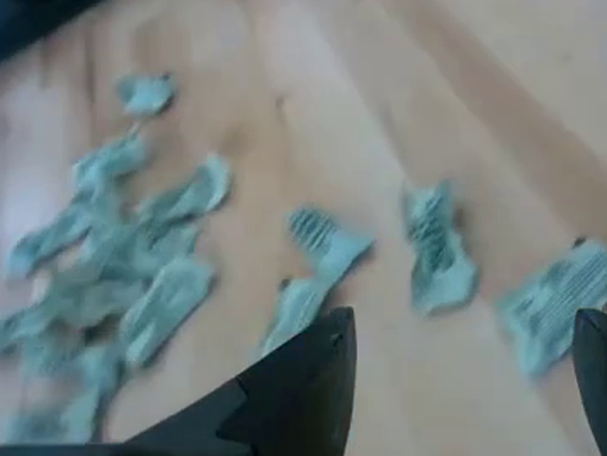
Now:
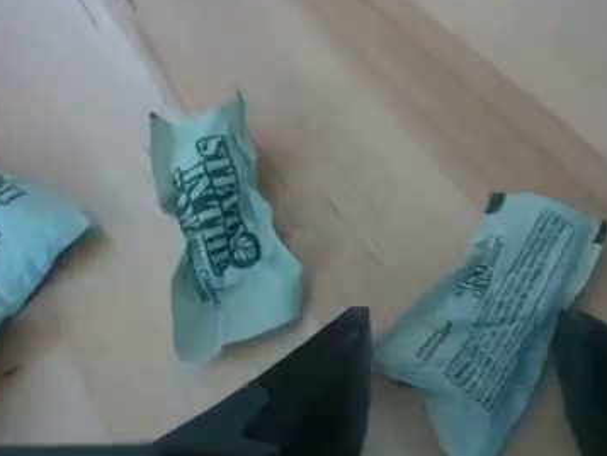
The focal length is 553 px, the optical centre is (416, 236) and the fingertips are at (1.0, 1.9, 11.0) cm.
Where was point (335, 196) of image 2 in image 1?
[495, 234]
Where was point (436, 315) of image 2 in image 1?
[528, 295]
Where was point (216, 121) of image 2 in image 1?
[435, 193]
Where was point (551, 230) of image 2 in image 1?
[602, 262]
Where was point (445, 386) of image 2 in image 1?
[524, 332]
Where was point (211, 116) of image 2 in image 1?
[432, 190]
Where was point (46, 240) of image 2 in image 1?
[350, 250]
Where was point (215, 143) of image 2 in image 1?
[433, 204]
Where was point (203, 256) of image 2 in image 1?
[425, 262]
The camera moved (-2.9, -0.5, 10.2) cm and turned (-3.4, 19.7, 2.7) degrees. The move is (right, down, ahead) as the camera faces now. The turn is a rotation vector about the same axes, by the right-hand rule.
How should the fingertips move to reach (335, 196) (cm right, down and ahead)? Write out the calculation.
Match in image 1: (495, 234)
Lens distortion: small
Without the rotation = (495, 234) rotated by (3.4, -19.7, -2.7) degrees = (302, 201)
Parallax in x = 302 - 335 = -33 px
Pixels from centre = 302 - 416 = -114 px
Depth = (focal length * move right - pixels from centre * move ahead) / parallax = (553 * (-2.9) - (-114) * 10.2) / (-33) = (-1603.7 - (-1162.8)) / (-33) = -440.9 / (-33) = 13.4 cm
Right of the camera = (x - centre x) * depth / focal length = (335 - 416) * 13.4 / 553 = -2.0 cm
Down from the camera = (y - centre y) * depth / focal length = (196 - 236) * 13.4 / 553 = -1.0 cm
From the fingertips = (right, down, depth) - fingertips = (-2.0, -1.0, 13.4) - (1.0, 1.9, 11.0) = (-3.0, -2.9, 2.4) cm
If I closed now, would that point be between the fingertips? no
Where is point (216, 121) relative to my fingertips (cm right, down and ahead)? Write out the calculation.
Match in image 1: (435, 193)
Lens distortion: small
Without the rotation = (435, 193) rotated by (3.4, -19.7, -2.7) degrees = (236, 160)
Parallax in y = 160 - 121 = 39 px
Pixels from centre = 160 - 236 = -76 px
Depth = (focal length * move down - pixels from centre * move ahead) / parallax = (553 * (-0.5) - (-76) * 10.2) / 39 = (-276.5 - (-775.2)) / 39 = 498.7 / 39 = 12.8 cm
Right of the camera = (x - centre x) * depth / focal length = (216 - 416) * 12.8 / 553 = -4.6 cm
Down from the camera = (y - centre y) * depth / focal length = (121 - 236) * 12.8 / 553 = -2.7 cm
From the fingertips = (right, down, depth) - fingertips = (-4.6, -2.7, 12.8) - (1.0, 1.9, 11.0) = (-5.6, -4.6, 1.8) cm
If I closed now, would that point be between the fingertips? no
